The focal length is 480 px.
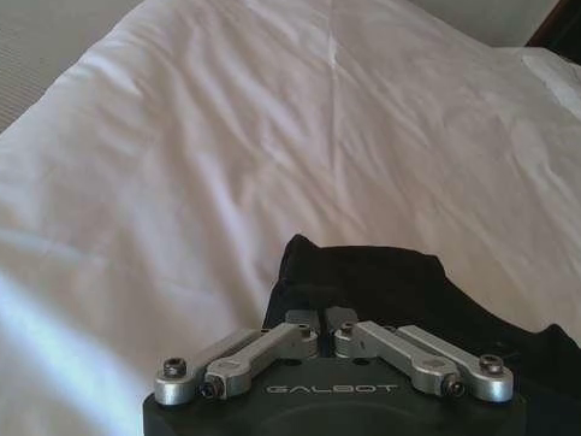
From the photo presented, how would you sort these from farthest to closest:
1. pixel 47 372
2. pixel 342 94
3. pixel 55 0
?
pixel 55 0, pixel 342 94, pixel 47 372

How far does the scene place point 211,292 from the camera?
1.091 ft

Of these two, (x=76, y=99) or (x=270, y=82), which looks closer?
(x=76, y=99)

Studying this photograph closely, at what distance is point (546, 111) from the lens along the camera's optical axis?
45.40 inches

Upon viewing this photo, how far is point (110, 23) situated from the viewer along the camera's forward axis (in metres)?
0.93

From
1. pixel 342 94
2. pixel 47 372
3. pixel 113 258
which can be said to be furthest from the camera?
pixel 342 94

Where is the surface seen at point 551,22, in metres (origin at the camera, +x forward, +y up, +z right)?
(3.326, 1.396, 1.863)

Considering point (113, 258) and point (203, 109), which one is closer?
point (113, 258)

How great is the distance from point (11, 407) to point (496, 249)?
511 millimetres

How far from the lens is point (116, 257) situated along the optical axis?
316 mm

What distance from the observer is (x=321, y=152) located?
1.744ft

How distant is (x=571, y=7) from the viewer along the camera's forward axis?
127.52 inches

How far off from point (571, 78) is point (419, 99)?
104.3 centimetres

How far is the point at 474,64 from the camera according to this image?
118.8cm

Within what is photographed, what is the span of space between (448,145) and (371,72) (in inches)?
7.46

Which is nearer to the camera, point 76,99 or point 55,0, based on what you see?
point 76,99

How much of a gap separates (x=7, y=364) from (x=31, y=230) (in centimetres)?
9.1

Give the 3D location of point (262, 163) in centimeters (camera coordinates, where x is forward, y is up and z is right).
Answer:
(47.6, 5.5, -2.8)

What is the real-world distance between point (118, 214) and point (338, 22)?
73.3cm

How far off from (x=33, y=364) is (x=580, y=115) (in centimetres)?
146.7

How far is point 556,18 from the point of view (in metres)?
3.30

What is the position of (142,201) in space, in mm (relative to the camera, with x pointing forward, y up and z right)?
(362, 12, -113)

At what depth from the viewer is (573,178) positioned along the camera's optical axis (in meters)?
0.86
